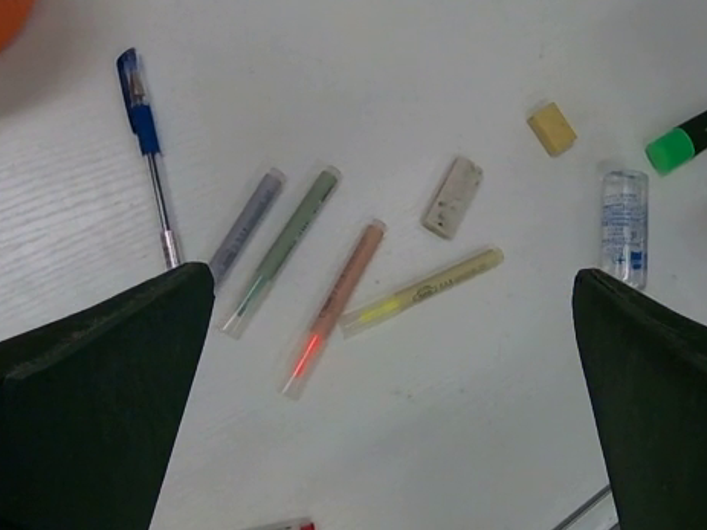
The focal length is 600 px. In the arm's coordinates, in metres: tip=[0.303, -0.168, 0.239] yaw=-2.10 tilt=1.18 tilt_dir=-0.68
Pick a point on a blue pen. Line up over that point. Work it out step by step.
Blue pen: at (130, 71)
Spot straight below the gripper: (275, 331)
Offset right in the image ≈ -0.095 m
Offset up in the image ≈ 0.147 m
Image right, in the arm's axes = (cos(yaw), sin(yaw)) = (cos(-2.10), sin(-2.10)) = (-0.505, -0.863)
Image up, in the arm's axes = (-sin(yaw), cos(yaw)) = (0.863, -0.505)
Move = offset right × image right + offset up × image up = -0.095 × (-0.505, -0.863) + 0.147 × (0.863, -0.505) = (0.175, 0.008) m
New position = tip + move = (0.303, -0.168) + (0.175, 0.008) = (0.478, -0.160) m
Length of the move = √(0.175² + 0.008²) = 0.175 m
Lined up already (within 0.02 m)? 0.175 ≥ 0.02, so no
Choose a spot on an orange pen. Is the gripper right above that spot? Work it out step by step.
Orange pen: at (310, 352)
Spot straight below the gripper: (275, 331)
Offset right in the image ≈ 0.021 m
Offset up in the image ≈ -0.012 m
Image right, in the arm's axes = (cos(yaw), sin(yaw)) = (cos(-2.10), sin(-2.10)) = (-0.505, -0.863)
Image up, in the arm's axes = (-sin(yaw), cos(yaw)) = (0.863, -0.505)
Move = offset right × image right + offset up × image up = 0.021 × (-0.505, -0.863) + (-0.012) × (0.863, -0.505) = (-0.021, -0.012) m
New position = tip + move = (0.303, -0.168) + (-0.021, -0.012) = (0.282, -0.180) m
Length of the move = √((-0.021)² + (-0.012)²) = 0.024 m
Lined up (within 0.02 m)? 0.024 ≥ 0.02, so no
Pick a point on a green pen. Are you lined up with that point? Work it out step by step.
Green pen: at (322, 185)
Spot straight below the gripper: (275, 331)
Offset right in the image ≈ 0.022 m
Offset up in the image ≈ 0.088 m
Image right, in the arm's axes = (cos(yaw), sin(yaw)) = (cos(-2.10), sin(-2.10)) = (-0.505, -0.863)
Image up, in the arm's axes = (-sin(yaw), cos(yaw)) = (0.863, -0.505)
Move = offset right × image right + offset up × image up = 0.022 × (-0.505, -0.863) + 0.088 × (0.863, -0.505) = (0.065, -0.063) m
New position = tip + move = (0.303, -0.168) + (0.065, -0.063) = (0.368, -0.231) m
Length of the move = √(0.065² + (-0.063)²) = 0.091 m
Lined up (within 0.02 m)? 0.091 ≥ 0.02, so no
